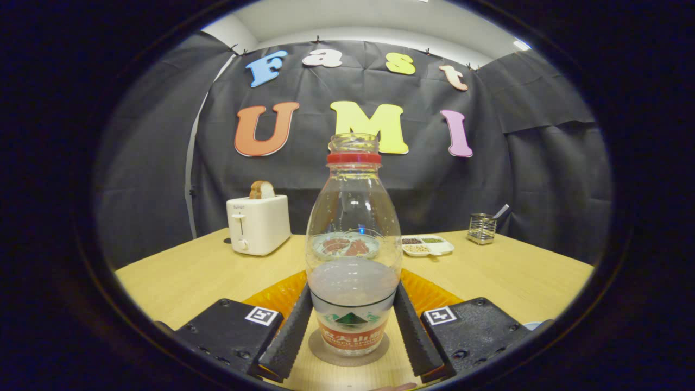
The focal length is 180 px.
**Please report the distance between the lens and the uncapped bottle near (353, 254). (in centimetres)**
9.1

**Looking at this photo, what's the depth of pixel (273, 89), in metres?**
0.631

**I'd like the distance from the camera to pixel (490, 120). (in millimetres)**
706

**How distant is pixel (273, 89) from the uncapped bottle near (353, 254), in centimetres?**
93.4

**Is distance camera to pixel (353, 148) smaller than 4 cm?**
No.

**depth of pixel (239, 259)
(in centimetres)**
34.0

